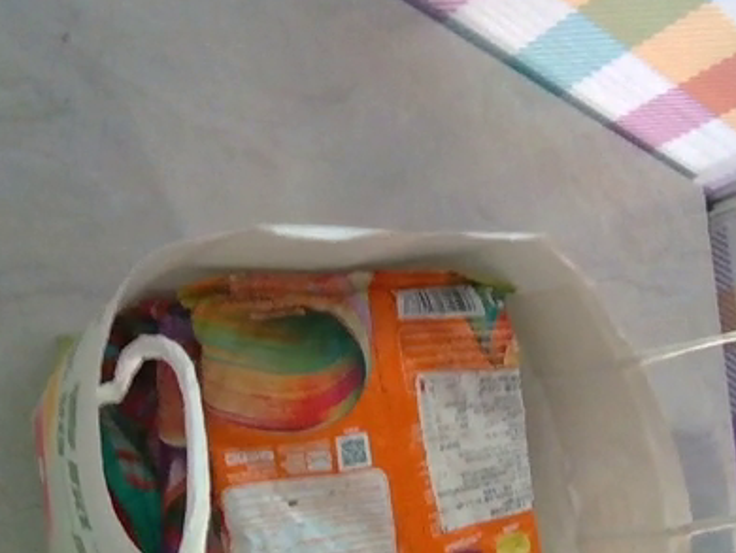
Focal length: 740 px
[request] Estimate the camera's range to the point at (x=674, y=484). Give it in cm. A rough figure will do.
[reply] The point at (x=674, y=484) sits about 30 centimeters away.
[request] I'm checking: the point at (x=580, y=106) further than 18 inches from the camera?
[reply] yes
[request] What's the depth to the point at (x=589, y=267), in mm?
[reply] Close to 765 millimeters.
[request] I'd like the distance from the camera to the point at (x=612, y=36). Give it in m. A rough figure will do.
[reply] It's roughly 0.76 meters from the lens.
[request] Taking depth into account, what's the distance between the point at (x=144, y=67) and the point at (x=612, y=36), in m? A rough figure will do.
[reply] It comes to 0.48 meters.
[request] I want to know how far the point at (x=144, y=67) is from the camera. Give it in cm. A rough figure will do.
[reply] Its depth is about 50 centimeters.
